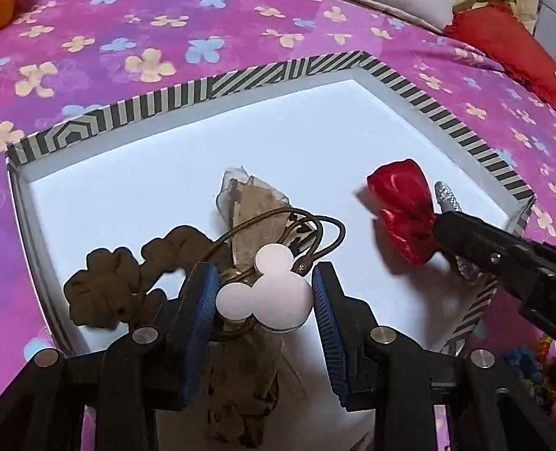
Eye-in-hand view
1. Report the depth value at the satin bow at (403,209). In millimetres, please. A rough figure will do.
200 mm
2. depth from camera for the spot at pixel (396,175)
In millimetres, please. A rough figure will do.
201 mm
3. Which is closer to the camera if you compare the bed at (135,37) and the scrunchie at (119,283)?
the scrunchie
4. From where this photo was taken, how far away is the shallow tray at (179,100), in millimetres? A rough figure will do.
215 mm
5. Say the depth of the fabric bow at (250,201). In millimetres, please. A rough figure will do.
167 mm
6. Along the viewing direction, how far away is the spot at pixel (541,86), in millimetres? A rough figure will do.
561 mm
